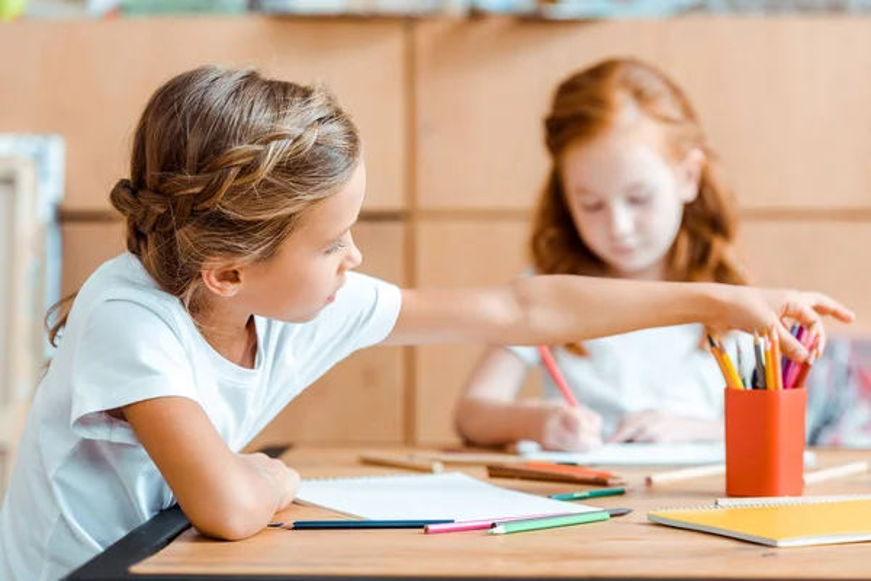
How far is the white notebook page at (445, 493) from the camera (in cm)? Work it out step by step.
Endpoints: (303, 502), (582, 504)
Physical size ≈ 27.0 cm
Apparent size = sqrt((582 - 303)^2 + (504 - 502)^2) = 279 px
Focal length ≈ 2150 px
Depth = focal length * physical size / apparent size = 2150 * 27.0 / 279 = 208.1 cm
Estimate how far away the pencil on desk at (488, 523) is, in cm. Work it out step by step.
Endpoints: (423, 527), (571, 513)
Physical size ≈ 13.2 cm
Apparent size = sqrt((571 - 423)^2 + (527 - 513)^2) = 149 px
Depth = focal length * physical size / apparent size = 2150 * 13.2 / 149 = 190.5 cm
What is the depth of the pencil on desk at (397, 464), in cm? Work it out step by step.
Endpoints: (359, 457), (444, 468)
Physical size ≈ 9.5 cm
Apparent size = sqrt((444 - 359)^2 + (468 - 457)^2) = 86 px
Depth = focal length * physical size / apparent size = 2150 * 9.5 / 86 = 237.5 cm
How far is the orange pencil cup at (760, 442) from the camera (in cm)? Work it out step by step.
Endpoints: (765, 389), (765, 496)
Physical size ≈ 10.4 cm
Apparent size = 496 - 389 = 107 px
Depth = focal length * physical size / apparent size = 2150 * 10.4 / 107 = 209.0 cm
